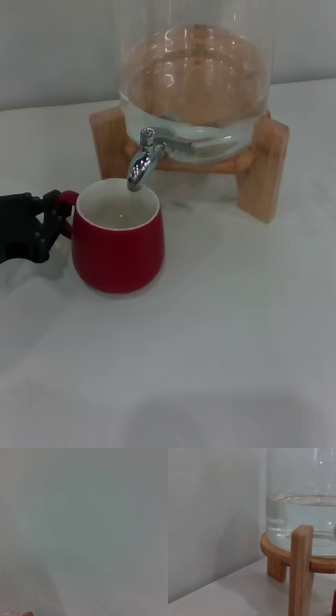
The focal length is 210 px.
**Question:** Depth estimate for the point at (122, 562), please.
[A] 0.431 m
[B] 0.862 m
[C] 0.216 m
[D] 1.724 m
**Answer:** [A]

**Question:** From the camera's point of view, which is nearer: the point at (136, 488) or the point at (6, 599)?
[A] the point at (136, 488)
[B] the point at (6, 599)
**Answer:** [A]

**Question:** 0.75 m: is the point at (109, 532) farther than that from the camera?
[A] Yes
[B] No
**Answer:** [B]

